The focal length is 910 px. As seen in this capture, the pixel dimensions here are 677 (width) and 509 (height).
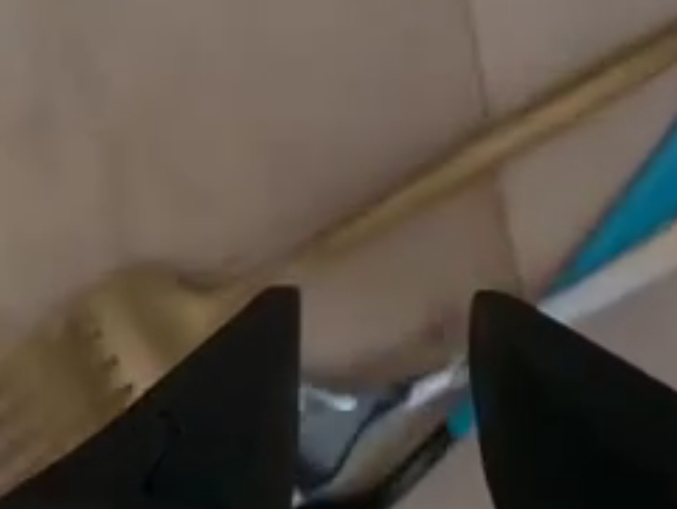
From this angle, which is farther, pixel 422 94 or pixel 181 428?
pixel 422 94

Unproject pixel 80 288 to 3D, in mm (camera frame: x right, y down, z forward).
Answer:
(-45, 6, 158)

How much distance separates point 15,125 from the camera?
0.496 ft

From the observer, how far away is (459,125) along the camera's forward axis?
0.166 metres

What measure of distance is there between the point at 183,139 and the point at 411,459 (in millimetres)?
71

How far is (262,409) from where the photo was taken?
7.5 centimetres

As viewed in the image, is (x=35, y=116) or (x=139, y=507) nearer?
(x=139, y=507)

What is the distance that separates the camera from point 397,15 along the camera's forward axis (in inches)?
6.29

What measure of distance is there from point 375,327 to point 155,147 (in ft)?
0.166

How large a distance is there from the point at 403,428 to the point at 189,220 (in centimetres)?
5.3

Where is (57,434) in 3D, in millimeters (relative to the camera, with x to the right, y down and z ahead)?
(-49, 31, 159)

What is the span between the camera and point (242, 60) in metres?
0.156

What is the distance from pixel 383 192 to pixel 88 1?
0.061 meters

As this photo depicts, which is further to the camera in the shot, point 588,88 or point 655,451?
point 588,88

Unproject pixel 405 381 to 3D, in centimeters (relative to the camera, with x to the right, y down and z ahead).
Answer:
(1.2, 2.3, 16.9)

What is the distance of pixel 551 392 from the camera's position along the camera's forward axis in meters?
0.081

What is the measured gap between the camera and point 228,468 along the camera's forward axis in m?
0.065

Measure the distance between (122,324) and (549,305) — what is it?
0.077 m

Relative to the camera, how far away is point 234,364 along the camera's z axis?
0.272ft

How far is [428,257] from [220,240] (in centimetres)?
3.8

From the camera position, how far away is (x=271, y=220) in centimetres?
16.2
